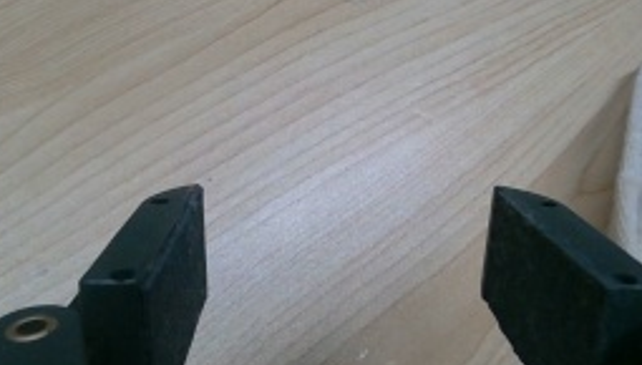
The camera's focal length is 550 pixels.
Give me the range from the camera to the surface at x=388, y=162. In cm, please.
17.5 centimeters
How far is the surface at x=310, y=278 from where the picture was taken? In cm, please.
14.9 centimeters
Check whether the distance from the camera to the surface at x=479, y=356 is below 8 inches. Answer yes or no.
yes
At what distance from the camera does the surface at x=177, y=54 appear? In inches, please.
7.5 inches
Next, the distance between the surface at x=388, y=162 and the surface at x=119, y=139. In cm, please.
8.5 centimeters
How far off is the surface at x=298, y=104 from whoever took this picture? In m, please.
0.184 meters
